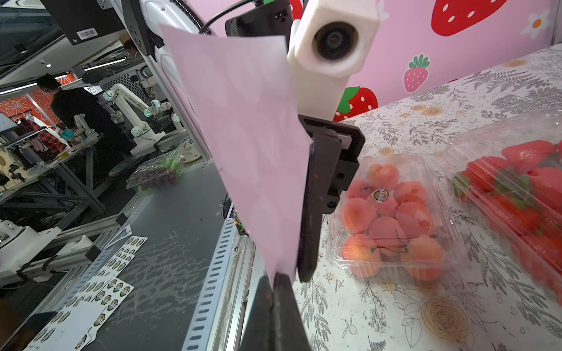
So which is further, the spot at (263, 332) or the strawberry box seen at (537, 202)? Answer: The strawberry box seen at (537, 202).
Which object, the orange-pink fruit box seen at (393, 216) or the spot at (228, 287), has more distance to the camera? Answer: The spot at (228, 287).
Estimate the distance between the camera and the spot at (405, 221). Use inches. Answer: 11.0 inches.
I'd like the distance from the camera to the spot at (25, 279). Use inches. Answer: 24.5 inches.
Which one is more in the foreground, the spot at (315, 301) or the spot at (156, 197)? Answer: The spot at (315, 301).
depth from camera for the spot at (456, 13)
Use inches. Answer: 22.4 inches.
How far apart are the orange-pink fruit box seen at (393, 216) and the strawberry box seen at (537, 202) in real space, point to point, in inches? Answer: 5.1 inches.
